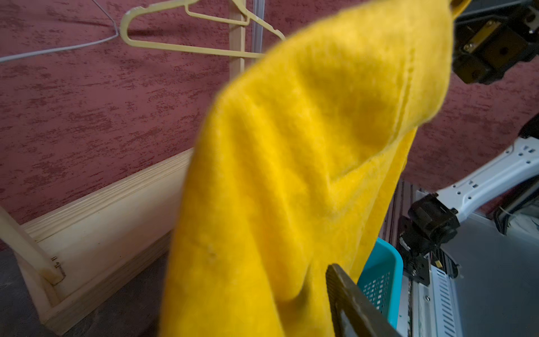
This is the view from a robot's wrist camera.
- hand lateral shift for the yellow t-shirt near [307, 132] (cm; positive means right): 1.2
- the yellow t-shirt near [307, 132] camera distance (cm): 5.5
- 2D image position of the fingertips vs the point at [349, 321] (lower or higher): higher
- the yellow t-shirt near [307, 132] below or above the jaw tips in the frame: above
